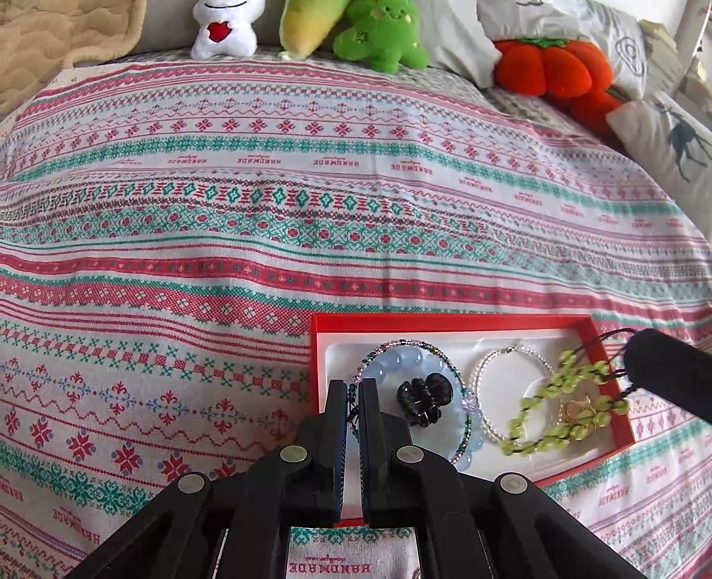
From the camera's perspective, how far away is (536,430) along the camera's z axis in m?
0.152

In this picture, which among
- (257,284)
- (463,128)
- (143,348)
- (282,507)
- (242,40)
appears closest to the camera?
(282,507)

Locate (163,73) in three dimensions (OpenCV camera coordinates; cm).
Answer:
(-24.3, -28.5, 28.3)

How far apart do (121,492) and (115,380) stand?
6.2cm

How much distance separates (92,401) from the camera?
129 mm

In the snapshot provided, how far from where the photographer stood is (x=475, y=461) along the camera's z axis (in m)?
0.137

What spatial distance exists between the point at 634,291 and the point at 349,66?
537mm

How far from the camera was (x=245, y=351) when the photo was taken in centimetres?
18.0

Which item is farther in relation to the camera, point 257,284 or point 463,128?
point 463,128

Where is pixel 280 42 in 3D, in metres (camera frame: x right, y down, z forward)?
(-0.125, -0.424, 0.404)

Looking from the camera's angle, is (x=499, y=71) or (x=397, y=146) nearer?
(x=397, y=146)

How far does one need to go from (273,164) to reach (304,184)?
0.182 ft

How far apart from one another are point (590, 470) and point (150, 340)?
30.4cm

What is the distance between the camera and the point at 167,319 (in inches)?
6.67

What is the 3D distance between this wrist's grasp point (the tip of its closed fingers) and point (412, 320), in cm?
4.7

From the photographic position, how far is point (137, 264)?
188mm

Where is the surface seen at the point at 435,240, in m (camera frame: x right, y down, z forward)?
(0.060, -0.045, 0.239)

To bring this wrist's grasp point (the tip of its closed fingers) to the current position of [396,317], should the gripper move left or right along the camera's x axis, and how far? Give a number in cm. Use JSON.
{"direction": "right", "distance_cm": 1.9}

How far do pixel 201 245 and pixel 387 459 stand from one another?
0.181 meters

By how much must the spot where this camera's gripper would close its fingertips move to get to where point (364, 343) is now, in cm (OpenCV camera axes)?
(0.4, -1.3, 2.8)

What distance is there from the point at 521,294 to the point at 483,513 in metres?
0.213

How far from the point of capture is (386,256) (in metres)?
0.230

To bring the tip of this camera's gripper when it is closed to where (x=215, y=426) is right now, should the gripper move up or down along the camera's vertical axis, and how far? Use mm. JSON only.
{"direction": "down", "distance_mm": 30}

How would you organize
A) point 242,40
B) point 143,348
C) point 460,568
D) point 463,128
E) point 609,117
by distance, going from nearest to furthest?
point 460,568 → point 143,348 → point 463,128 → point 242,40 → point 609,117

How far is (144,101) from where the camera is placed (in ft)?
0.892

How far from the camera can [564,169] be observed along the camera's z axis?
355mm

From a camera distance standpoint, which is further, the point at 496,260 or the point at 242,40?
the point at 242,40
